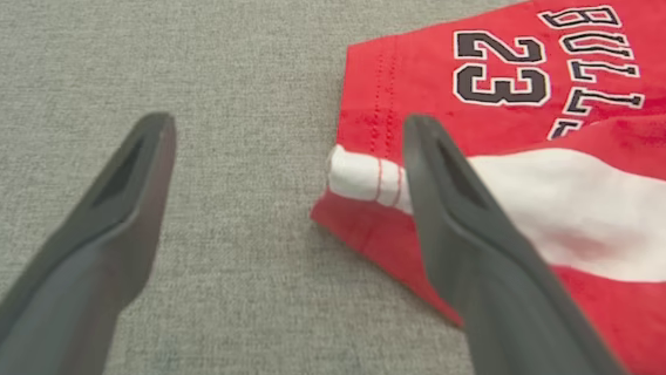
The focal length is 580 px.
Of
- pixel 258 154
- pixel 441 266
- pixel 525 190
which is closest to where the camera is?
pixel 441 266

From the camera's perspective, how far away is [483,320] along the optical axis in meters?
0.079

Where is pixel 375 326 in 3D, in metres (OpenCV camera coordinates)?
(0.012, 0.037, 0.166)

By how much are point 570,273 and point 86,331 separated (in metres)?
0.141

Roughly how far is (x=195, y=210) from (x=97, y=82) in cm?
7.6

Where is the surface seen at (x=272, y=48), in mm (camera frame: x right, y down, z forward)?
(-25, -59, 236)

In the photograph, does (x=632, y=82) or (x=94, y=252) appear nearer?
(x=94, y=252)

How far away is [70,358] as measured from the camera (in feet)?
0.221

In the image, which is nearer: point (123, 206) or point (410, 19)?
point (123, 206)

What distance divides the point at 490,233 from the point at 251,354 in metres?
0.095

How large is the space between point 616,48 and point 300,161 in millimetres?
119

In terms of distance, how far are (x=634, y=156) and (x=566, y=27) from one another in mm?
57

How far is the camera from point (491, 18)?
0.223 meters

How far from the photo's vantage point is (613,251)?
176mm

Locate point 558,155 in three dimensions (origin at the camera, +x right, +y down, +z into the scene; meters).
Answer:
(0.063, -0.010, 0.168)

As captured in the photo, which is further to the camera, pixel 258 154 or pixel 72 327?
pixel 258 154

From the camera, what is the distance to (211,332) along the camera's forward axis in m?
0.160

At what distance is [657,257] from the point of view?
0.179 m

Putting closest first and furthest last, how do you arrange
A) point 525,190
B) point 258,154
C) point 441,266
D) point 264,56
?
point 441,266, point 525,190, point 258,154, point 264,56

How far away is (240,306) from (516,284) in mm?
103

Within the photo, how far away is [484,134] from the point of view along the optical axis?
0.196 metres

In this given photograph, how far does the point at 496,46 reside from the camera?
214 mm

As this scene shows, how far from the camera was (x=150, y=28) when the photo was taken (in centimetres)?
23.9
